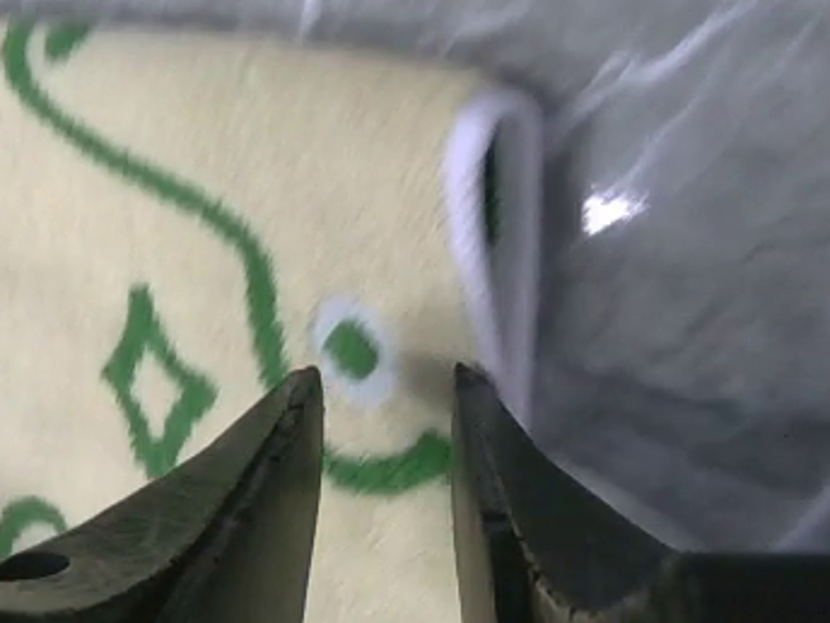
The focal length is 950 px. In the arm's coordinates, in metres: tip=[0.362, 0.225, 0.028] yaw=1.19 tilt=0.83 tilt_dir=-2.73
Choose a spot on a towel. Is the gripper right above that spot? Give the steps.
Towel: pixel (85, 233)
Spot straight below the gripper: (411, 380)
Gap right in the image ~ -0.087 m
Gap up in the image ~ 0.009 m
Image right, in the arm's axes = (cos(yaw), sin(yaw)) = (cos(1.19), sin(1.19)) = (0.372, 0.928)
Image up, in the arm's axes = (-sin(yaw), cos(yaw)) = (-0.928, 0.372)
Move = gap right * image right + gap up * image up = -0.087 * (0.372, 0.928) + 0.009 * (-0.928, 0.372) = (-0.041, -0.077) m
Goal = tip + move = (0.362, 0.225) + (-0.041, -0.077) = (0.321, 0.148) m
Distance to move = sqrt((-0.041)**2 + (-0.077)**2) = 0.087 m
Lined up (within 0.02 m)? 0.087 >= 0.02, so no
